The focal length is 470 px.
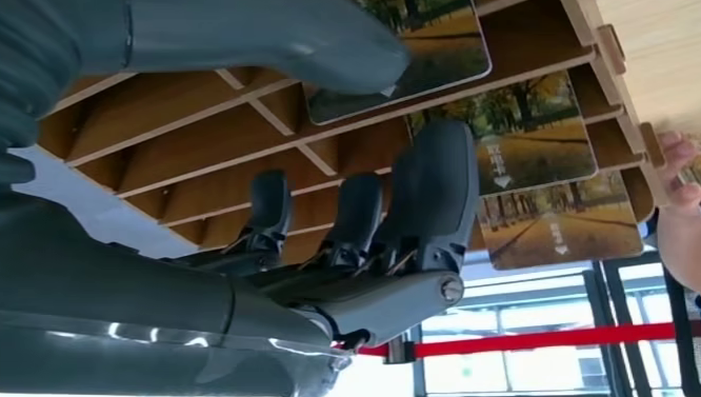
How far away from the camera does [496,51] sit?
0.486 feet

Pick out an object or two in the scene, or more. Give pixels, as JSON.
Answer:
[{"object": "card", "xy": [420, 23]}]

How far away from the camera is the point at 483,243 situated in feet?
0.655

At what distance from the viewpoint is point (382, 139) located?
184 millimetres

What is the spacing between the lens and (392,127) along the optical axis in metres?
0.185
